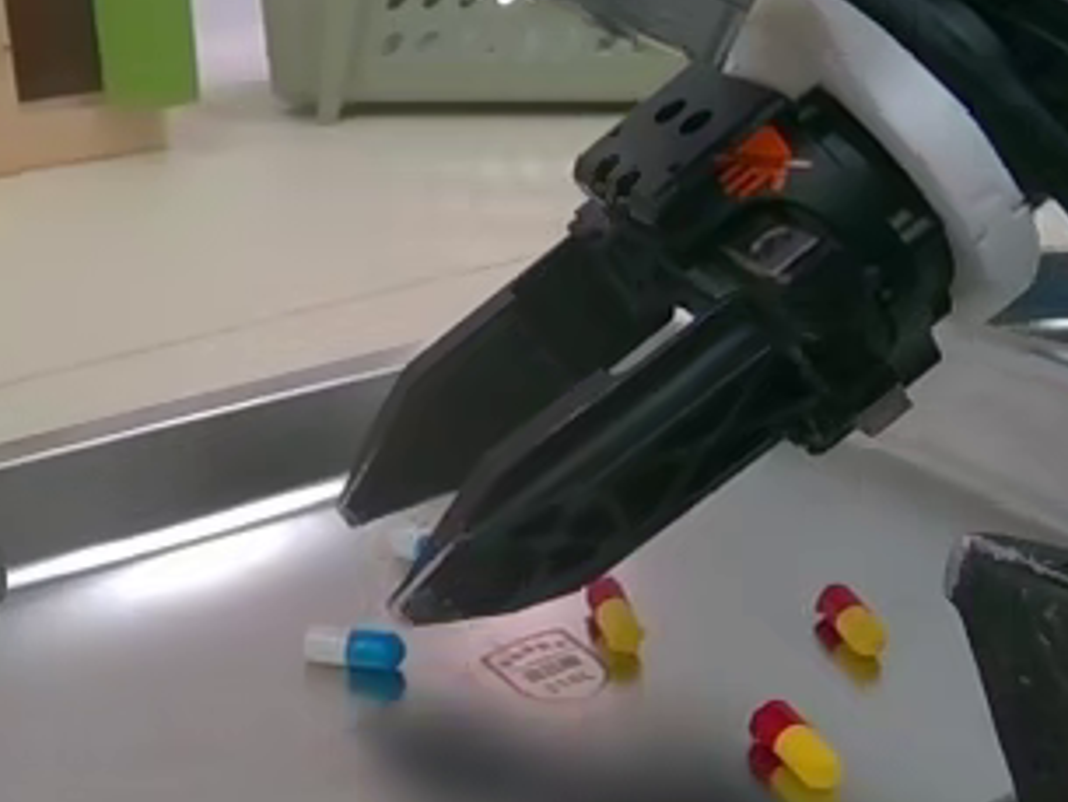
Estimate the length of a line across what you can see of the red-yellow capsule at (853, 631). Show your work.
True span ≈ 1.6 cm
Edge pixels: (818, 596), (880, 658)
Span in pixels = √((880 - 818)² + (658 - 596)²) = 88 px
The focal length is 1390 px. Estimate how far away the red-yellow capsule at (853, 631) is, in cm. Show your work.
Depth = focal length × true span / span in pixels = 1390 × 1.6 / 88 = 25.3 cm
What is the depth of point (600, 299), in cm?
24.3
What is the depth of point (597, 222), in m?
0.227
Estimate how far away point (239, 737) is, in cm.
24.8
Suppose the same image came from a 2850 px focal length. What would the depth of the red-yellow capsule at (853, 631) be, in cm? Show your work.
Depth = focal length × true span / span in pixels = 2850 × 1.6 / 88 = 51.8 cm
